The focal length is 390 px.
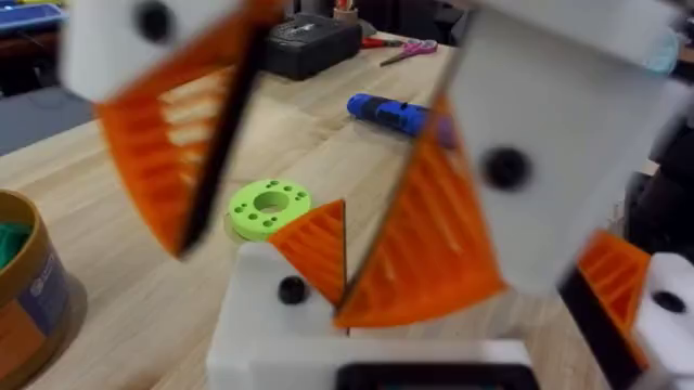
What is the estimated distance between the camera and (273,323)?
121mm

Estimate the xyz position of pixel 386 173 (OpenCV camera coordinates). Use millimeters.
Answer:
(55, -32, 508)

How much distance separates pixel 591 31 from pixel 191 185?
0.382ft

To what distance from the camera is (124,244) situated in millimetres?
389

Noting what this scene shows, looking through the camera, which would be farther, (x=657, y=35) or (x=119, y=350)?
(x=119, y=350)

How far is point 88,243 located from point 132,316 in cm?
11.4

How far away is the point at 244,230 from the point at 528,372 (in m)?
0.335

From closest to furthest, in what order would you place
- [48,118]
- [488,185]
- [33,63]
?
[488,185], [33,63], [48,118]

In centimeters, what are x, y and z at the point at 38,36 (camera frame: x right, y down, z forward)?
(-91.6, -48.8, 118.4)

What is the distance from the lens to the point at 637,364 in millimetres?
158

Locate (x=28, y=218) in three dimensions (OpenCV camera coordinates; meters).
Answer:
(-0.235, 0.014, 0.294)

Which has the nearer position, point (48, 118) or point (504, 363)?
point (504, 363)

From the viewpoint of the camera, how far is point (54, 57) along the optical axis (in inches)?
49.52

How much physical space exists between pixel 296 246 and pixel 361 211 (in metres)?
0.285

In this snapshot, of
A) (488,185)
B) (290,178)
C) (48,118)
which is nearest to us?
(488,185)

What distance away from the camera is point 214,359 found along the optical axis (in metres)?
0.109

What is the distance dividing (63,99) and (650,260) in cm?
161.0

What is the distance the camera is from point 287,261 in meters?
0.147

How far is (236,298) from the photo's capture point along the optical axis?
130mm

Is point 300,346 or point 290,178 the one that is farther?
point 290,178

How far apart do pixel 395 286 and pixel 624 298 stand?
0.120m

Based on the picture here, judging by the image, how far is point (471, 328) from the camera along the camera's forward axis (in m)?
0.332

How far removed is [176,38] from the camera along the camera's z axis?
10.5 centimetres
